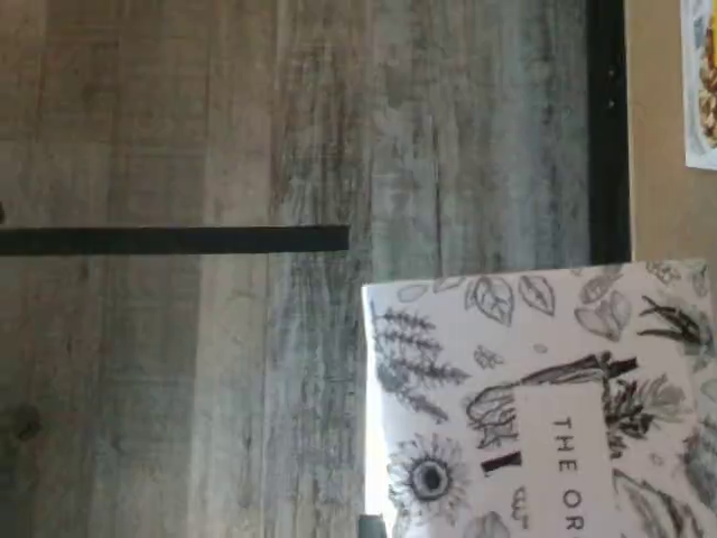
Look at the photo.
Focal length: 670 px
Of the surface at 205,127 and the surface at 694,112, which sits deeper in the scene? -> the surface at 205,127
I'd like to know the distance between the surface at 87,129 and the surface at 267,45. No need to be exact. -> ~14 cm
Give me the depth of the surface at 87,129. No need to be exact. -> ~48 cm
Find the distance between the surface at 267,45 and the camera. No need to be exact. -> ~49 cm
